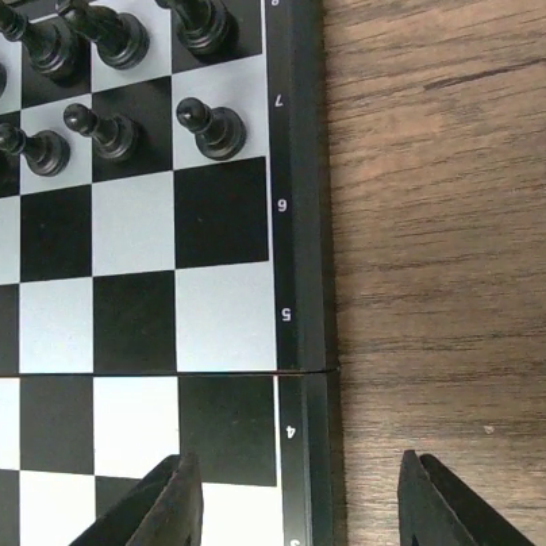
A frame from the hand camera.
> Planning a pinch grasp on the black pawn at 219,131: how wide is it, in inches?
approx. 0.5 inches
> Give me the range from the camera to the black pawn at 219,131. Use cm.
approx. 15.2 centimeters
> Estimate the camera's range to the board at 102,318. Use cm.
approx. 17.3 centimeters
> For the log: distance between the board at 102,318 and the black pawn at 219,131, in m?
approx. 0.072 meters
